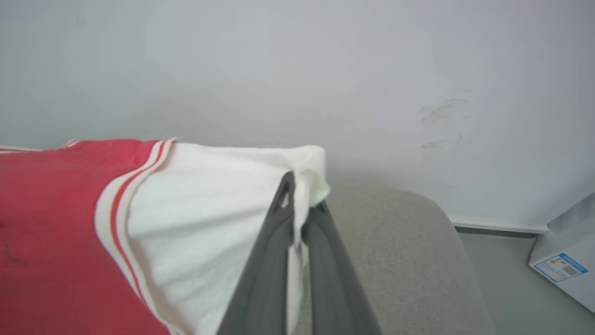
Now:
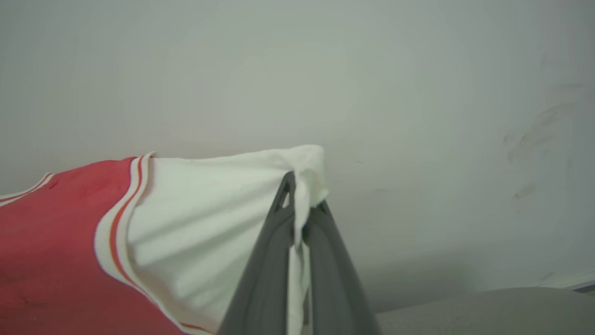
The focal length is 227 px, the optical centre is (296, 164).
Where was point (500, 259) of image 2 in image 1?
[406, 184]
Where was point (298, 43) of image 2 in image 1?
[319, 24]
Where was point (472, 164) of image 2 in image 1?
[396, 115]
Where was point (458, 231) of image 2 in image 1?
[382, 154]
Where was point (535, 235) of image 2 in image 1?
[430, 175]
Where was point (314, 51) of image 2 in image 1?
[326, 30]
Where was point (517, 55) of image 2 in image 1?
[432, 61]
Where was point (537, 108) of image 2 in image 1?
[440, 94]
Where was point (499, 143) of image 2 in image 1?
[414, 107]
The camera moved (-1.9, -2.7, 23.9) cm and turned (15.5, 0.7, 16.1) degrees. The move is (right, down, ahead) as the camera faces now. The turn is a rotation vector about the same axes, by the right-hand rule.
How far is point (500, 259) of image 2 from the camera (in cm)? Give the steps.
In image 1: (406, 184)
Lens distortion: too large to triangulate
Depth ≈ 36.6 cm
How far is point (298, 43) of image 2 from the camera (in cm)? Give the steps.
In image 1: (319, 24)
Lens distortion: small
With the camera's turn undone = (319, 24) rotated by (-15.5, -0.7, -16.1) degrees = (287, 97)
Disparity in y = 97 - 43 = 54 px
Pixels from centre = 97 - 164 = -67 px
Depth = (focal length · move down - pixels from centre · move ahead) / disparity = (227 · (-2.7) - (-67) · 23.9) / 54 = (-612.9 - (-1601.3)) / 54 = 988.4 / 54 = 18.3 cm
